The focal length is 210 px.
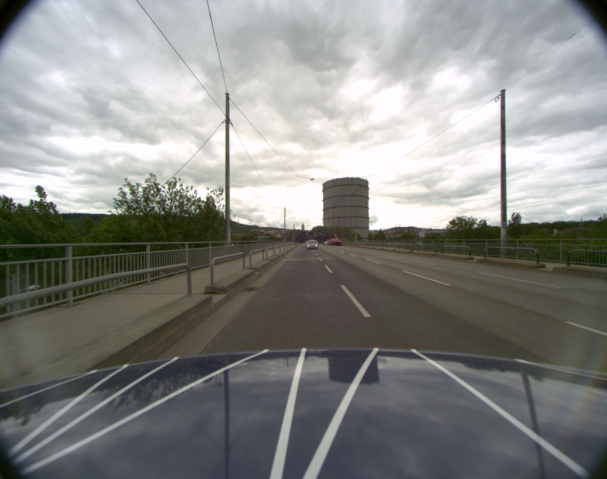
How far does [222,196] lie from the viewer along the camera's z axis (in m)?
17.5

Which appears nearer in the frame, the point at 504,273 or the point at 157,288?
the point at 157,288

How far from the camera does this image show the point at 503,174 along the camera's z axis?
1506cm

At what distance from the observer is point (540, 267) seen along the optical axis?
9.96 m

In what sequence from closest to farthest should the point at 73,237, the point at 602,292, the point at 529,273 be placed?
the point at 602,292, the point at 529,273, the point at 73,237

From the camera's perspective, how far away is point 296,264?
14445 mm

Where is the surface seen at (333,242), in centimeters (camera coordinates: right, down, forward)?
(825, 6, 6149)

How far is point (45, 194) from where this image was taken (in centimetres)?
1406

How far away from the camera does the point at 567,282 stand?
758cm

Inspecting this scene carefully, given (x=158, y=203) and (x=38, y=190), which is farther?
(x=38, y=190)

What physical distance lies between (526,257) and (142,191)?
25671 mm

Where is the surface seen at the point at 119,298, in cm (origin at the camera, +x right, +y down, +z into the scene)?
(-492, 151, 566)

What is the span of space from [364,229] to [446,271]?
1967 inches

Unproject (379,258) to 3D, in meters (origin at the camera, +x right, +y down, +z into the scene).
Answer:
(5.99, 1.29, 17.03)

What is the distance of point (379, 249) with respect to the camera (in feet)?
99.6

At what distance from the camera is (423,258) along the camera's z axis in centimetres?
1756

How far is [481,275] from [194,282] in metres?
11.6

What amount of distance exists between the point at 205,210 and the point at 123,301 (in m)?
9.72

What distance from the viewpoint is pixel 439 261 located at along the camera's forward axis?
1492 centimetres

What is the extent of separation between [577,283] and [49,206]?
27.8m

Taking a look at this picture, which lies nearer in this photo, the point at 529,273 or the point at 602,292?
the point at 602,292

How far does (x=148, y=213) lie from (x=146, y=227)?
241 cm

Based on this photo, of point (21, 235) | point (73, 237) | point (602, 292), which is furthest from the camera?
point (73, 237)
